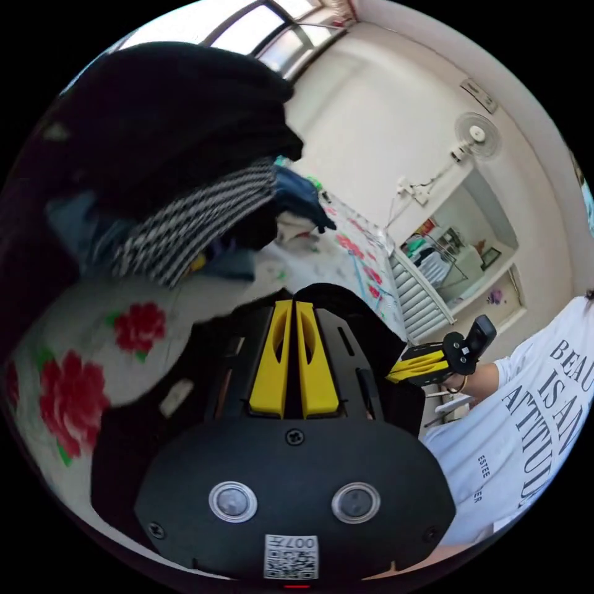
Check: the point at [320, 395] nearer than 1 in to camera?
No

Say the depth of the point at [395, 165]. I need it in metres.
1.308 m

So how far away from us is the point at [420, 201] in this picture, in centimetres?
139.1 cm

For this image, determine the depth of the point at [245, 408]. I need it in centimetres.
6.0 cm

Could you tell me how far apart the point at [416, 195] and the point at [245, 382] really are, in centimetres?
214.5 cm

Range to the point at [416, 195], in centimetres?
137.0 cm

